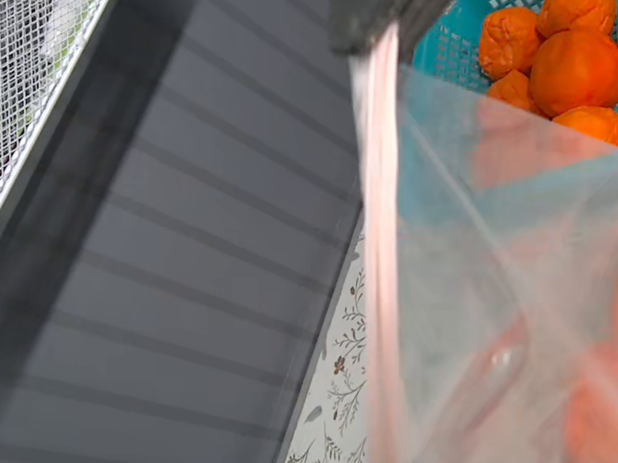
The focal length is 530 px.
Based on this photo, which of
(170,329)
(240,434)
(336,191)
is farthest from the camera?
(336,191)

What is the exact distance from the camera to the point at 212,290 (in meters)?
0.612

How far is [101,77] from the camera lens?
0.538 metres

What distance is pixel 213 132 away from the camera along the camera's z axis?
59.9 centimetres

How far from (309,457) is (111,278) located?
266 mm

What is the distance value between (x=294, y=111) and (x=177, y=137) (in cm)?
14.5

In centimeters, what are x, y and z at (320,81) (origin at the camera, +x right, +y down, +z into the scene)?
(1.8, -17.8, 66.4)

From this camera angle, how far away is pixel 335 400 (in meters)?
0.582

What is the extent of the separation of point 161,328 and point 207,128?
203mm

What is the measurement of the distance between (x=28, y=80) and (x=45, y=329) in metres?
0.219

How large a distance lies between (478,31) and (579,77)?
0.163 m

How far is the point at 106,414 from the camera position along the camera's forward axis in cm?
56.4

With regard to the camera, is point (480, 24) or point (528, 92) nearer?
point (528, 92)

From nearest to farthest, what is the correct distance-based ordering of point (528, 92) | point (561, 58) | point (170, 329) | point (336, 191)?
point (561, 58)
point (528, 92)
point (170, 329)
point (336, 191)

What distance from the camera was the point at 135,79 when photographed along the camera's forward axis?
553 millimetres

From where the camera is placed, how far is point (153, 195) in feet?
1.872

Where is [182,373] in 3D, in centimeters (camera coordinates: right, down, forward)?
(-12.8, 13.8, 60.0)

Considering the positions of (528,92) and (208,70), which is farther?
(208,70)

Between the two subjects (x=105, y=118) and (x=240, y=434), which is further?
(x=240, y=434)

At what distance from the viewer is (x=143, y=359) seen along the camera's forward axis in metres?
0.578

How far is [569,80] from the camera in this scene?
383mm

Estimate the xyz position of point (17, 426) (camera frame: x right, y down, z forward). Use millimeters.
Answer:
(-251, 158, 526)

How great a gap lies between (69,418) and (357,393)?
271 mm
